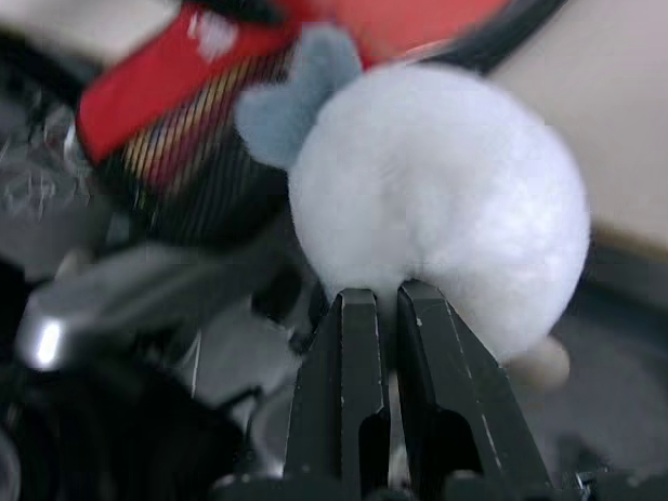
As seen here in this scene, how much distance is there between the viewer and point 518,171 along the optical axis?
90 millimetres

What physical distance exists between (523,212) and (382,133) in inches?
1.37

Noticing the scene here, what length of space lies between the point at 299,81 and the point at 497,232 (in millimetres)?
63

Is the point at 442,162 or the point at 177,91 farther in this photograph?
the point at 177,91

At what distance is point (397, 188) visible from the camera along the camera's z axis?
0.093 meters

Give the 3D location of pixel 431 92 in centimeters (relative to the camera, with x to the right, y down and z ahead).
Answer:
(2.2, -3.6, 9.8)

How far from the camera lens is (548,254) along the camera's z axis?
3.58 inches

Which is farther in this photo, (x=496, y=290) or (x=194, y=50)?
(x=194, y=50)

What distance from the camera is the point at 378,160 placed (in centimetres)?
9.5

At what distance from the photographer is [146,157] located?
8.22 inches

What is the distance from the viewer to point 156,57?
220 millimetres

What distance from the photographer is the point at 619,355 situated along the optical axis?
0.842 m

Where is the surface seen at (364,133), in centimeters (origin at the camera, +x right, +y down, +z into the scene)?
(0.7, -2.7, 9.8)

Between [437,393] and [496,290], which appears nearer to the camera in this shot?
[437,393]

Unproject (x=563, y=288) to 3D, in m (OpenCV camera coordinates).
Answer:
(0.050, 0.008, 0.094)

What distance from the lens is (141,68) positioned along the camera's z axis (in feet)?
0.725

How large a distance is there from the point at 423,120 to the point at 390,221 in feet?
0.078

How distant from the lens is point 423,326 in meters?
0.074

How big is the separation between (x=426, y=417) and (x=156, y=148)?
0.630 feet

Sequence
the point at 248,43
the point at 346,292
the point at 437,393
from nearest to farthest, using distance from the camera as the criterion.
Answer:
1. the point at 437,393
2. the point at 346,292
3. the point at 248,43

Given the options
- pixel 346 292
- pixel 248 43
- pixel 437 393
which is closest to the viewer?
pixel 437 393

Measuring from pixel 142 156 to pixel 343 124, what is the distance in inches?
5.76
